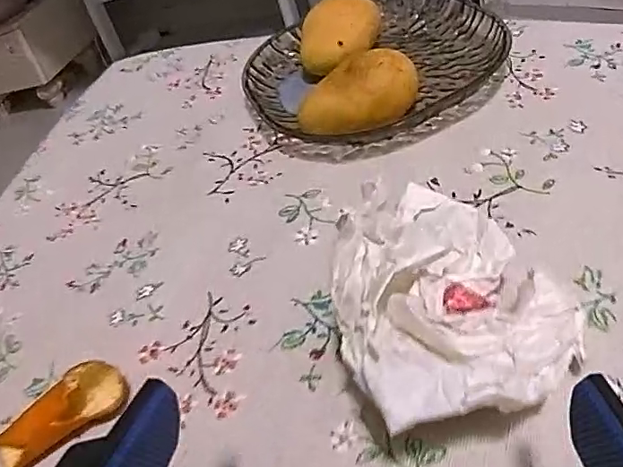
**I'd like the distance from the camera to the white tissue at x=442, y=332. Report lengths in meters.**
0.143

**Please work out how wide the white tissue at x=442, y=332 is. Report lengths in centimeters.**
6.5

